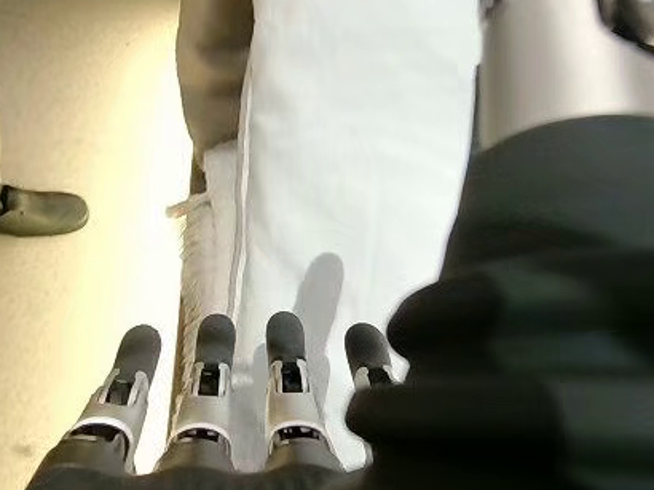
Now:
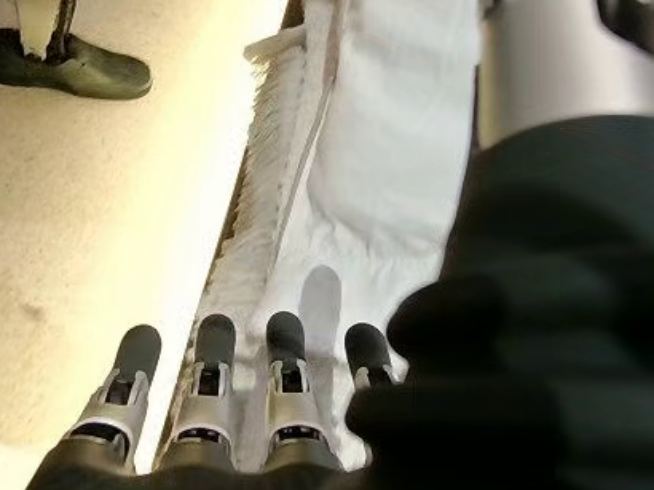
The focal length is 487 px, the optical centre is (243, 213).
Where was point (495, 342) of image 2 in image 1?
on the gripper
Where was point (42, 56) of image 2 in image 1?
out of view
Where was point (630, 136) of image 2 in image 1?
on the gripper
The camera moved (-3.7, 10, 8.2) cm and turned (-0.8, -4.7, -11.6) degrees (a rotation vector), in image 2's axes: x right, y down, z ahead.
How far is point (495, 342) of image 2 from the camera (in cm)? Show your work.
Same point in image 1: it moves with the camera, so can't triangulate
Depth by eye ~ 5.0 cm
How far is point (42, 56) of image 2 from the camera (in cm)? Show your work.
Same point in image 1: out of view, so can't triangulate
Depth by eye ~ 53.8 cm
